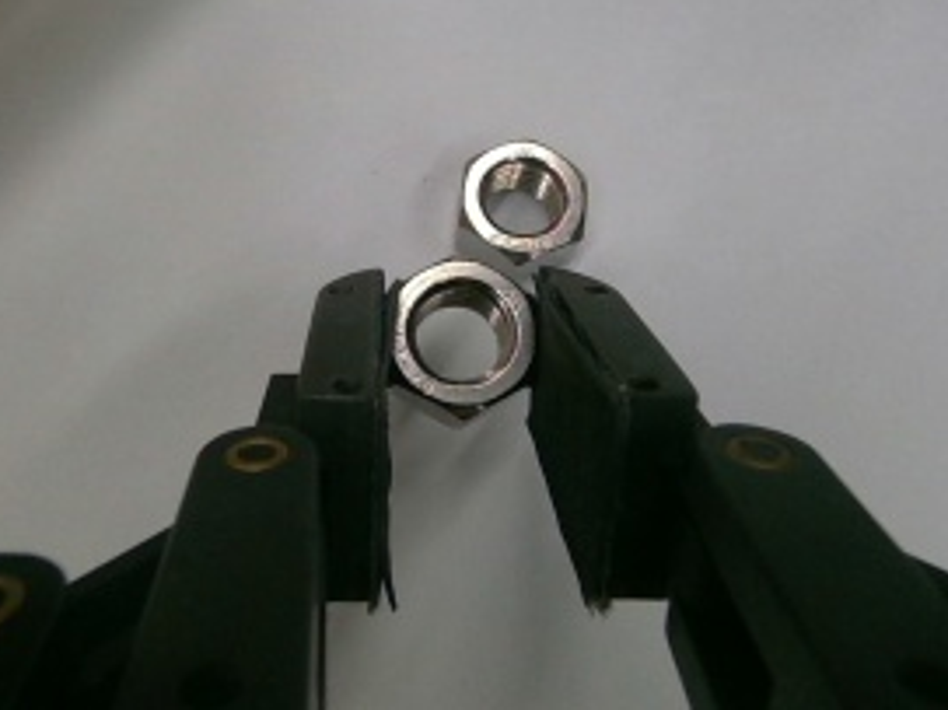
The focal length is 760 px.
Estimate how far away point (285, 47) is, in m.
0.147
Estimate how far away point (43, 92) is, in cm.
14.4
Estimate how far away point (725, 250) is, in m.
0.133
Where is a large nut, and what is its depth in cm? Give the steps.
Position in the image: (519, 169)
Edges: (463, 204), (585, 204)
Apparent span = 585 − 463 = 122 px
Actual span ≈ 2.1 cm
Depth = focal length × actual span / apparent span = 760 × 2.1 / 122 = 13.1 cm
